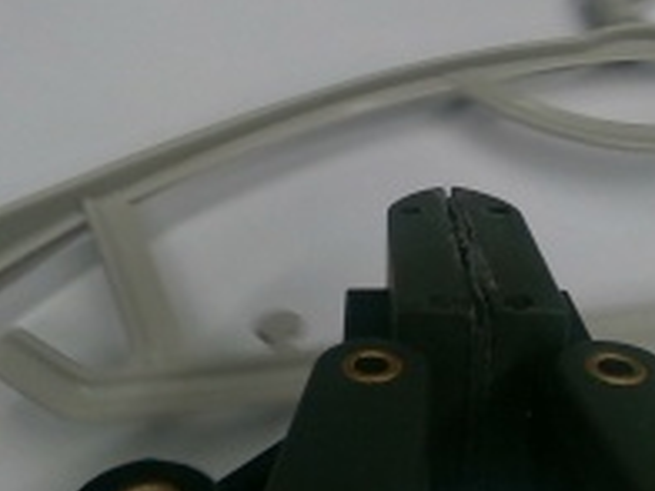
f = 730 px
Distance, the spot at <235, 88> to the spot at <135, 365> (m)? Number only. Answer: 0.091
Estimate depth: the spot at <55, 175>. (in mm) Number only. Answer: 202
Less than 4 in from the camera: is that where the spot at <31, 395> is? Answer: No
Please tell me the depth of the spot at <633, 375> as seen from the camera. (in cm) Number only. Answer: 7.1
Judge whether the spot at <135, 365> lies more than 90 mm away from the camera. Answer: Yes
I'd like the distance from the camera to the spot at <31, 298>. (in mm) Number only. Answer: 183
